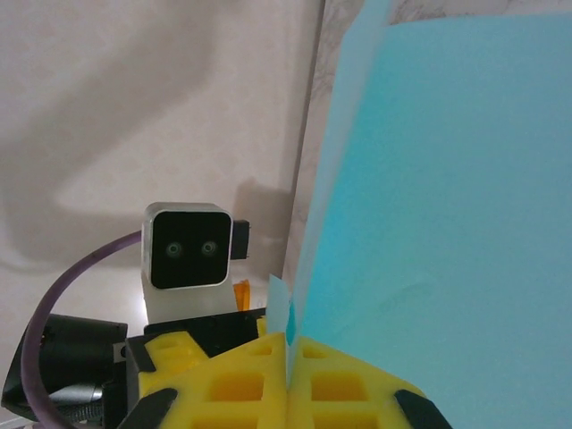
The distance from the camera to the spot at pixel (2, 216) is 24 in.
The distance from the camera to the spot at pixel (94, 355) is 9 in.
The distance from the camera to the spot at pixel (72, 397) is 8 in.
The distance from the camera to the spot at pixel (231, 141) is 27 in.
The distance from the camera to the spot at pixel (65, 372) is 8 in.
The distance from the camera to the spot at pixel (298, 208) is 26 in.
